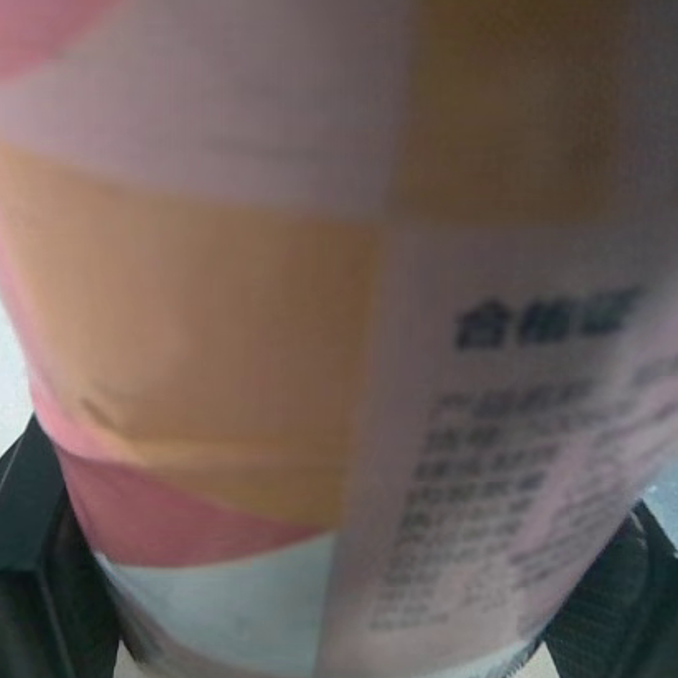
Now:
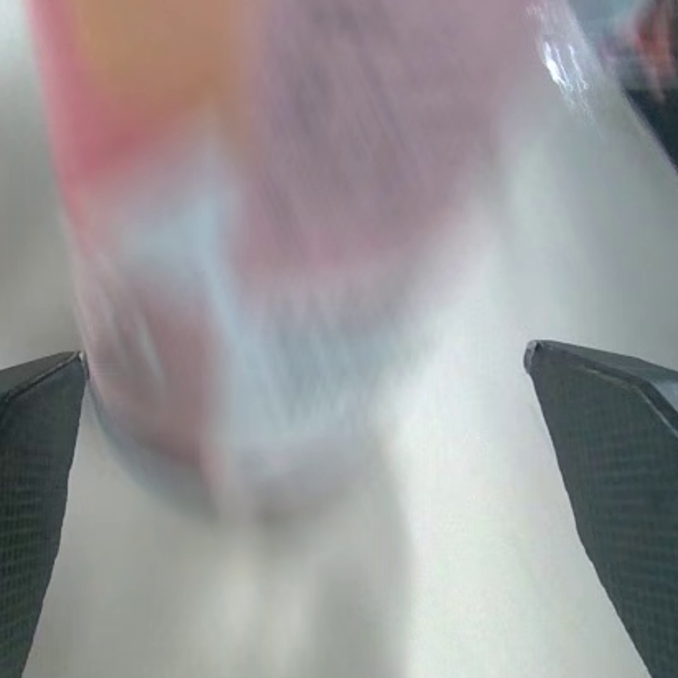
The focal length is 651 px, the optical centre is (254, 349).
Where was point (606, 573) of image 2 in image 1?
on the gripper
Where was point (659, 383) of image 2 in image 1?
on the gripper
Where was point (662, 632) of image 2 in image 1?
on the gripper
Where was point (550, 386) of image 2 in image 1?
on the gripper
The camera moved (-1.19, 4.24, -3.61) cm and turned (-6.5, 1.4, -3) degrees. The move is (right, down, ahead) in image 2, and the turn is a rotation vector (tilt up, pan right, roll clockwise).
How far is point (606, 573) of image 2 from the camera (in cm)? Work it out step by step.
In image 1: it moves with the camera, so can't triangulate
Depth ≈ 7.9 cm
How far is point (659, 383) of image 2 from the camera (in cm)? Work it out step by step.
In image 1: it moves with the camera, so can't triangulate
Depth ≈ 7.3 cm
